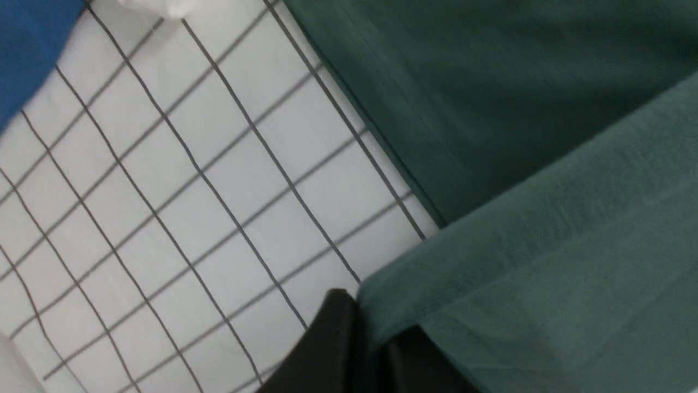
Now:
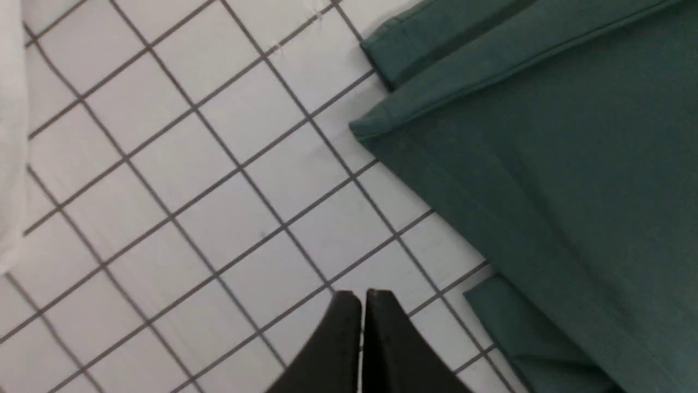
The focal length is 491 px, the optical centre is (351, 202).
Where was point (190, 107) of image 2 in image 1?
out of view
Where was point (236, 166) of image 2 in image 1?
out of view
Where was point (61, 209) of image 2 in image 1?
out of view
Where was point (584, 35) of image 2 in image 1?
out of view
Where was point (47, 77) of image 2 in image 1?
out of view
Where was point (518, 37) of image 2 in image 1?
out of view
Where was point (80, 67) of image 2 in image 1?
out of view
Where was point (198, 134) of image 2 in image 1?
out of view
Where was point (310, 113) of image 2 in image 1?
out of view
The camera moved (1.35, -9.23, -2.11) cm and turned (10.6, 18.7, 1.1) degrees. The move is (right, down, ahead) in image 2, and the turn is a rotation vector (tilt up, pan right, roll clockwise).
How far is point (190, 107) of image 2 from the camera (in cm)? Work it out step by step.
Same point in image 1: out of view, so can't triangulate
Estimated depth ≈ 27.1 cm
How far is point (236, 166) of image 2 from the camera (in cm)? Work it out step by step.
Same point in image 1: out of view, so can't triangulate
Estimated depth ≈ 27.2 cm
